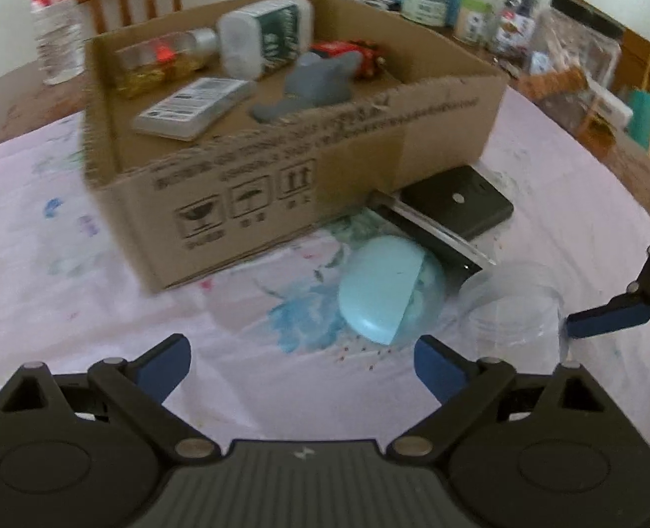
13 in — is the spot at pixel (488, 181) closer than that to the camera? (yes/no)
Yes
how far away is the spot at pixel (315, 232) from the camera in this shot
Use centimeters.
Roughly 21 cm
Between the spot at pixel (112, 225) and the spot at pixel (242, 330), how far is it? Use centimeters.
Roughly 8 cm
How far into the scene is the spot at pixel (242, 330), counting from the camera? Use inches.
Roughly 7 in
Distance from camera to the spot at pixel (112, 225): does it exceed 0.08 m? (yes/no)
Yes
